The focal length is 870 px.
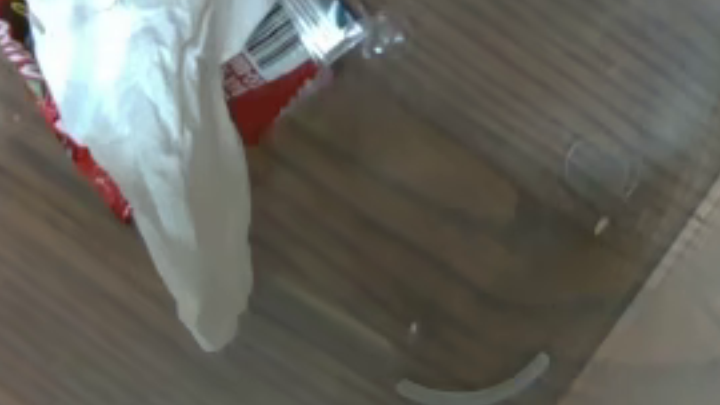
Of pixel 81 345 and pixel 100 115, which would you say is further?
pixel 81 345

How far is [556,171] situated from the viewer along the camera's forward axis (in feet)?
0.675

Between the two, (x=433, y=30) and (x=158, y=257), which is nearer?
(x=158, y=257)

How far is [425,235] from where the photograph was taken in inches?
8.33

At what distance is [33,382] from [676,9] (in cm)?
18.6

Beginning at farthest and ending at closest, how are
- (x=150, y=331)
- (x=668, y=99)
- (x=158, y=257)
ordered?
1. (x=150, y=331)
2. (x=668, y=99)
3. (x=158, y=257)

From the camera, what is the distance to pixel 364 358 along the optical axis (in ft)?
0.711

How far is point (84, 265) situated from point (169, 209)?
74 millimetres

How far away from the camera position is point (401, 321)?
0.704ft

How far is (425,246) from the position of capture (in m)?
0.212

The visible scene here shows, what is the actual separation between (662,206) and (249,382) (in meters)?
0.112

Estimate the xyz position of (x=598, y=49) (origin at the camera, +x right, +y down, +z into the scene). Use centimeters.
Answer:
(5.6, -3.6, 20.2)

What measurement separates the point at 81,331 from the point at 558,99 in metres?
0.134

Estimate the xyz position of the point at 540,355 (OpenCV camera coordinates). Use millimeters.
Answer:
(45, 38, 210)

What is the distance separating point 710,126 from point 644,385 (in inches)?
2.56

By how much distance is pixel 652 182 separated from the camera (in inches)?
7.98

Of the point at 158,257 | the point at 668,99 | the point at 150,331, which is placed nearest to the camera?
the point at 158,257

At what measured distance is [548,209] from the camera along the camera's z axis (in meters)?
0.207

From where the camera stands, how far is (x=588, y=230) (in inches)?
8.11

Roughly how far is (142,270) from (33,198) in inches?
1.29

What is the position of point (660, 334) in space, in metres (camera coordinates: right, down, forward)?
(0.074, 0.032, 0.206)

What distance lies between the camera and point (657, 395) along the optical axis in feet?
0.679

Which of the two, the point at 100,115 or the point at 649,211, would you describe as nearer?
the point at 100,115
